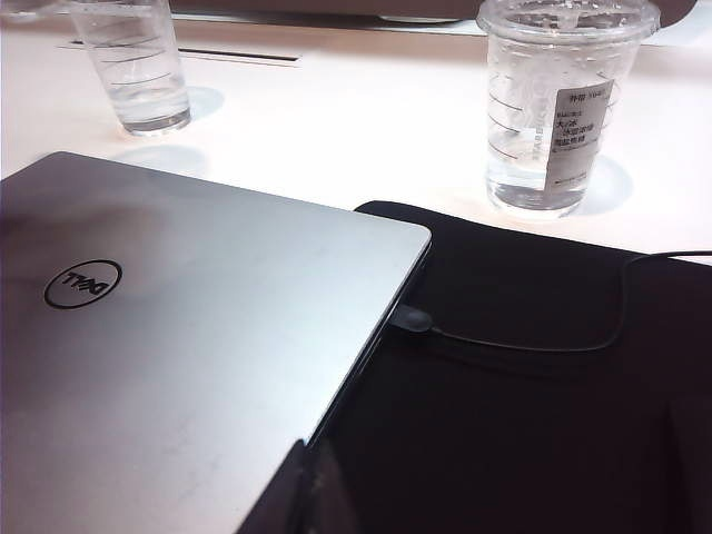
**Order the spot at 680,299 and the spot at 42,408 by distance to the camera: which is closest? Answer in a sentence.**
Out of the spot at 680,299 and the spot at 42,408, closest to the camera is the spot at 42,408.

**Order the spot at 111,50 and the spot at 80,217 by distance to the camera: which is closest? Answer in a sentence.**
Out of the spot at 111,50 and the spot at 80,217, closest to the camera is the spot at 80,217.

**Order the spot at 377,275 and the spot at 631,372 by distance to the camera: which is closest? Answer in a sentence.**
Out of the spot at 377,275 and the spot at 631,372, closest to the camera is the spot at 631,372.

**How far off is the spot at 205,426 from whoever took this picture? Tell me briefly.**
The spot at 205,426 is at a depth of 0.202 meters.

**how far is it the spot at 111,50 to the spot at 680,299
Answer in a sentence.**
The segment joining the spot at 111,50 and the spot at 680,299 has a length of 0.451 meters.

